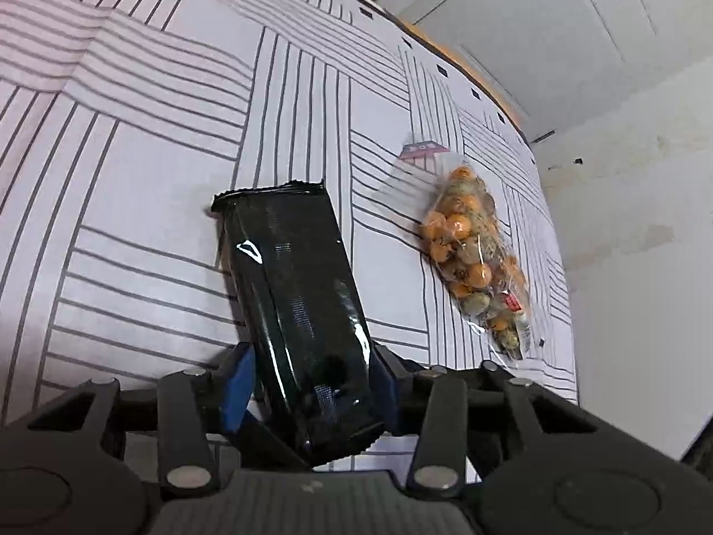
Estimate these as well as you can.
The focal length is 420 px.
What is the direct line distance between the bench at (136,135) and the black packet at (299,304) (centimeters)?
Straight line: 10.1cm.
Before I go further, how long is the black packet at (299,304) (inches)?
That's around 4.4in.
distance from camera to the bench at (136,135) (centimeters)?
Roughly 16.7cm from the viewpoint.
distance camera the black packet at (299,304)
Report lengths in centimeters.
The black packet at (299,304) sits about 15.8cm away.
